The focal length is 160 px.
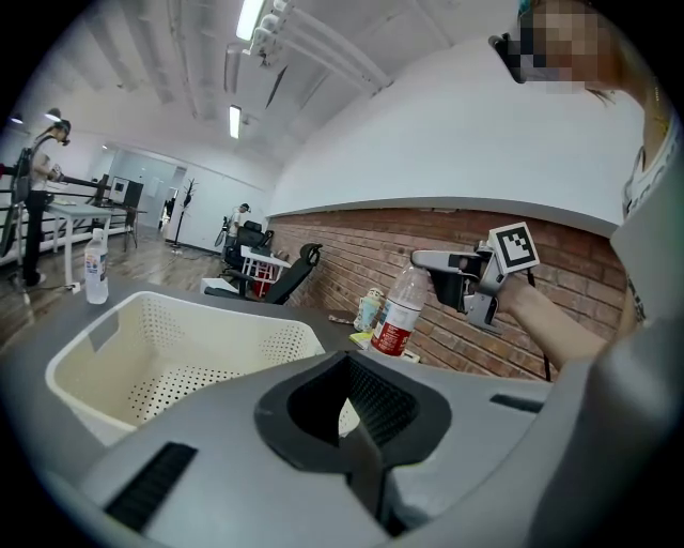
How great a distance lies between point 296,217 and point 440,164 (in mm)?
2085

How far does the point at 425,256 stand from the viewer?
23.6 cm

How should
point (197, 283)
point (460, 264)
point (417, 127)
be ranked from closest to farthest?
1. point (460, 264)
2. point (417, 127)
3. point (197, 283)

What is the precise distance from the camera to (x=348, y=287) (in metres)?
1.070

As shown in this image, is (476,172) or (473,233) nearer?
(476,172)

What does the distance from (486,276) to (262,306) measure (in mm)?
737

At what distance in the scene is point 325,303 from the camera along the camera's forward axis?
124.0cm

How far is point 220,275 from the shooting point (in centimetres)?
256.2

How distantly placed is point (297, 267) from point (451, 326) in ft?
3.561

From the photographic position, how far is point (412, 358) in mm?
599

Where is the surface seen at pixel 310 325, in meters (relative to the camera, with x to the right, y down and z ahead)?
(-0.136, 0.229, 0.653)

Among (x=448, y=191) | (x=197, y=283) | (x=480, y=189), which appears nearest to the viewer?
(x=480, y=189)

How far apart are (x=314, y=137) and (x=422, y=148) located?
2592 mm

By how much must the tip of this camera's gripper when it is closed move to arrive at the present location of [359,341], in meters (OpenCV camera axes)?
(0.062, 0.238, 0.524)

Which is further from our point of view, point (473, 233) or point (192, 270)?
point (192, 270)

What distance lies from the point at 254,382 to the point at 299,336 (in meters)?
0.304

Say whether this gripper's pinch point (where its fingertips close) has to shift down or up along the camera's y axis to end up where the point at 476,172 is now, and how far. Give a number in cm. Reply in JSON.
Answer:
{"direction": "up", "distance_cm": 42.4}

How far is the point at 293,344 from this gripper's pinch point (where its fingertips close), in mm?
284

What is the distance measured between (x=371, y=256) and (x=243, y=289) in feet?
3.828

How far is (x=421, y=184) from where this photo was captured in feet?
2.076

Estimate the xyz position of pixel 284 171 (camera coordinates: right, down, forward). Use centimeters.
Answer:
(-146.0, -251.9, 357.8)

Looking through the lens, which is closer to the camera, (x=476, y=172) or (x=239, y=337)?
(x=239, y=337)

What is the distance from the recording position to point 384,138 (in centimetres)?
89.9

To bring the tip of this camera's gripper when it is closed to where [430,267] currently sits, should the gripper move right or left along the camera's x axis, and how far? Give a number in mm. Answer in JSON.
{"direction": "right", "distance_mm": 127}

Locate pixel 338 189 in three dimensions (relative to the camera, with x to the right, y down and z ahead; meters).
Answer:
(-0.035, -0.644, 1.196)

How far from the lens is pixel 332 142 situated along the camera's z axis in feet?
5.180

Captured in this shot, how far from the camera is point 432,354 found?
57.5 centimetres
